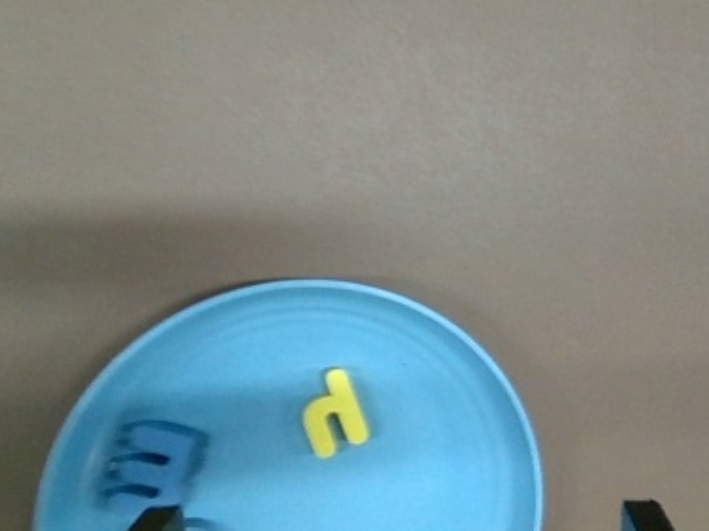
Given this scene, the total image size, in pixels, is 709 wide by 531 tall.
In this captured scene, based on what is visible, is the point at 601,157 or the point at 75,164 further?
the point at 601,157

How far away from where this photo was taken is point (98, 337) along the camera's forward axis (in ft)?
1.008

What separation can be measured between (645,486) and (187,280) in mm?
230

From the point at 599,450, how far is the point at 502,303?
0.282ft

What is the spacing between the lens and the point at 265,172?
306 millimetres

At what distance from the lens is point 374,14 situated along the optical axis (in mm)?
302

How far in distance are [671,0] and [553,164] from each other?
93 millimetres

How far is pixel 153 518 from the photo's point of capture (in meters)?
0.148

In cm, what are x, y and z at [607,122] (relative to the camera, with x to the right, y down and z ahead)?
(11.3, -6.4, 31.7)

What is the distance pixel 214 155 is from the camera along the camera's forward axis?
303mm

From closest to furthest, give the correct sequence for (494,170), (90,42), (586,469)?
(90,42) < (494,170) < (586,469)

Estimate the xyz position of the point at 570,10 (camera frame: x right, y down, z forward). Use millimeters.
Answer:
(94, -112, 309)

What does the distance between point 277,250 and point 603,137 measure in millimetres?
151

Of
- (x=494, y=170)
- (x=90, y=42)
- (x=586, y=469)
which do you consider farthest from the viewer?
(x=586, y=469)

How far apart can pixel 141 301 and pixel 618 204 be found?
208mm

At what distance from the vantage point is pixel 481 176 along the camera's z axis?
1.032ft

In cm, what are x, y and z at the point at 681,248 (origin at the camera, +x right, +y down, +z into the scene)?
(15.2, -0.8, 32.7)

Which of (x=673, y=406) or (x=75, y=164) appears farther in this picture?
(x=673, y=406)

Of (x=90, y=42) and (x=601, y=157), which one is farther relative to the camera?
(x=601, y=157)

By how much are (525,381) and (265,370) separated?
114mm

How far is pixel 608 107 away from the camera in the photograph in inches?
12.45

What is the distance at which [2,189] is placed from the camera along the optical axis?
29.7cm

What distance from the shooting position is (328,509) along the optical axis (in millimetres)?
323
